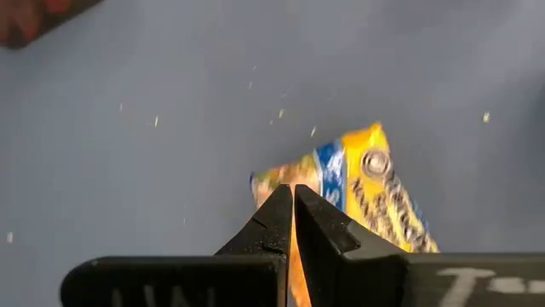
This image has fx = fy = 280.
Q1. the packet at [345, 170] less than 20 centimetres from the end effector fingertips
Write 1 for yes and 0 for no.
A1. 1

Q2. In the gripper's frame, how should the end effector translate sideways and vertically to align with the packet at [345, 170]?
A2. right by 4.4 centimetres / down by 2.6 centimetres

